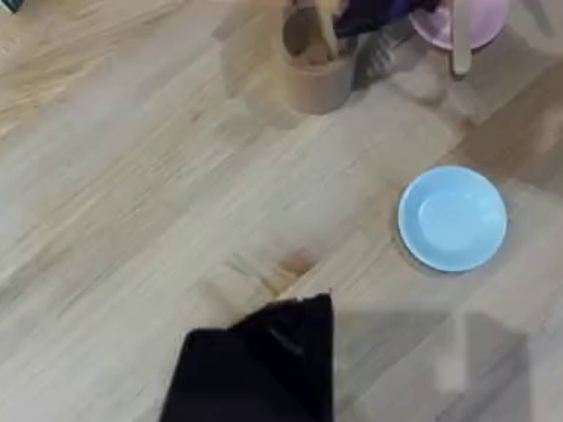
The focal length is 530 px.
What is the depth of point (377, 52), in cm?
42.1
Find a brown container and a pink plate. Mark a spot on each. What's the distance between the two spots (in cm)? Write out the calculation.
Brown container: pixel (317, 79), depth ≈ 36.5 cm
Pink plate: pixel (437, 34), depth ≈ 41.6 cm
Difference across the image ≈ 10.7 cm
Depth difference = 41.6 − 36.5 = 5.1 cm
Distance = √(difference across the image² + depth difference²) = √(10.7² + 5.1²) = 11.9 cm
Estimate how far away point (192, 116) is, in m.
0.408
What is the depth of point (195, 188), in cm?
39.8
